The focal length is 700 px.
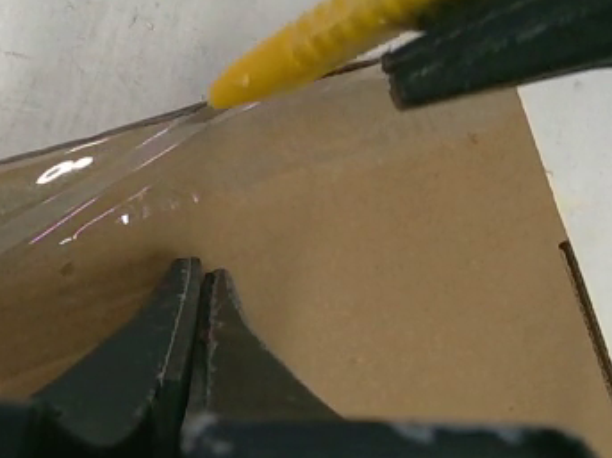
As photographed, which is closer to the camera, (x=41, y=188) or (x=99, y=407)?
(x=99, y=407)

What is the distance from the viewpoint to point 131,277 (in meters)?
0.155

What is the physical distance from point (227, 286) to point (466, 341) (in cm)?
7.7

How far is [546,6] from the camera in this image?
0.096 metres

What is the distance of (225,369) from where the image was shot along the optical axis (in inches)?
3.54

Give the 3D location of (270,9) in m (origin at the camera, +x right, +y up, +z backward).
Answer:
(-0.012, 0.075, -0.236)

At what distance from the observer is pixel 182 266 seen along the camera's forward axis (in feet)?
0.462

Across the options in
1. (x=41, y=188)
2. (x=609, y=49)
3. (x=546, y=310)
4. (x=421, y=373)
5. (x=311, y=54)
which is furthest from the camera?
(x=546, y=310)

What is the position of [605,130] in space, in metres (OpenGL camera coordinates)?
(0.125, 0.041, -0.308)

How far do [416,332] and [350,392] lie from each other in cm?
2.3

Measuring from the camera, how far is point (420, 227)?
179 mm

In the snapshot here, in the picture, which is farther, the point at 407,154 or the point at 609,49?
the point at 407,154

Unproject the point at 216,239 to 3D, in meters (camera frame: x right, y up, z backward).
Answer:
(-0.021, -0.002, -0.162)

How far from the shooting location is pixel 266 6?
9.30 inches

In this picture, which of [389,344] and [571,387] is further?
[571,387]

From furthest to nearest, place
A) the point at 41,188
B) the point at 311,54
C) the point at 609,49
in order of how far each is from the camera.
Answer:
the point at 41,188 > the point at 311,54 > the point at 609,49

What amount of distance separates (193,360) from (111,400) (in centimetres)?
1.8

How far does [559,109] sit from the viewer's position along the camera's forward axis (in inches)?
11.64

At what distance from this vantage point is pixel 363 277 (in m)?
0.172

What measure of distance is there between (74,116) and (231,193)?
6.6 cm

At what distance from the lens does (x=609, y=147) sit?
1.008 ft

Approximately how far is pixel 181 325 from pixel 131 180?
6.5 centimetres
